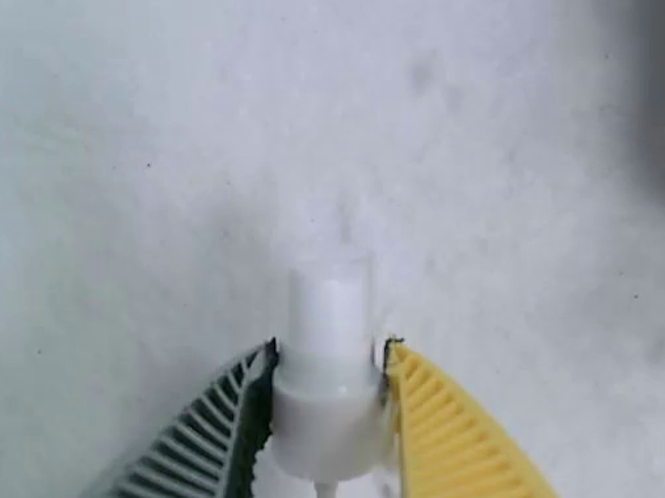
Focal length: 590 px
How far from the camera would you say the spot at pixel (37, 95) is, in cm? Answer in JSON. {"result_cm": 20.5}
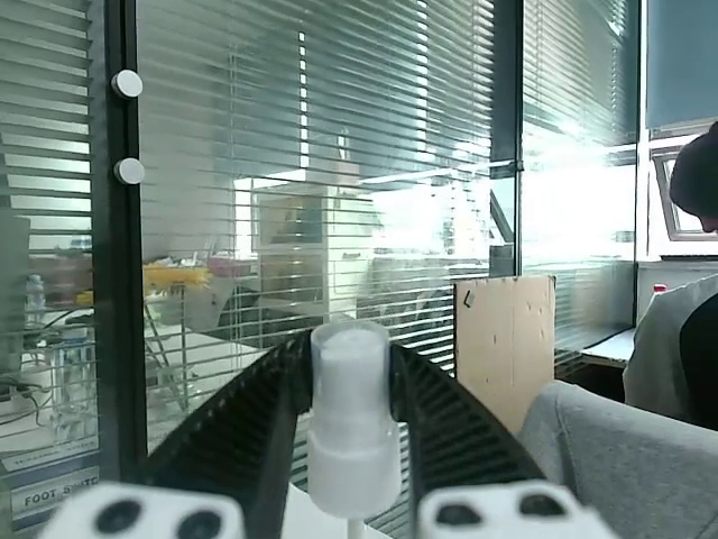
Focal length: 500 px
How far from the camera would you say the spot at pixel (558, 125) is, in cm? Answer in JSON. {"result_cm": 156.4}
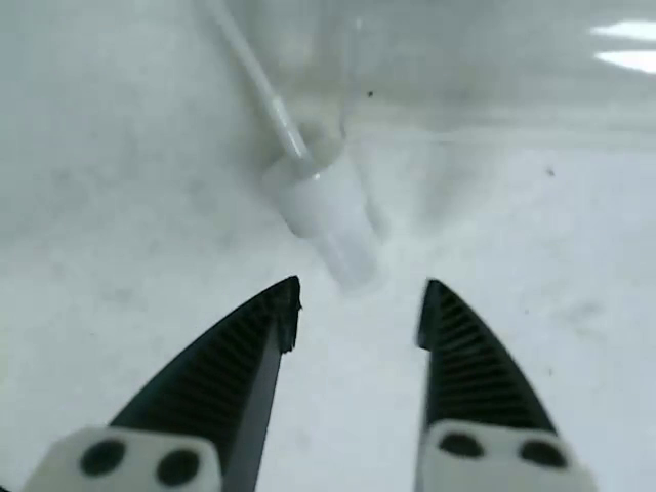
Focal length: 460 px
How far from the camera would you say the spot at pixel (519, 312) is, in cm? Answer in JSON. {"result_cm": 16.6}
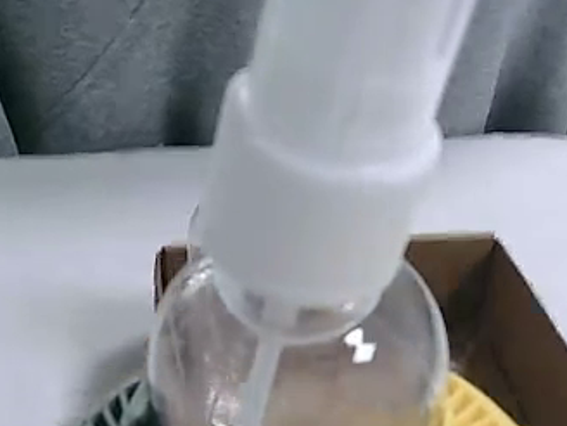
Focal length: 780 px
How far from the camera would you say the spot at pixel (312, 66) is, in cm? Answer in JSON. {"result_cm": 7.0}
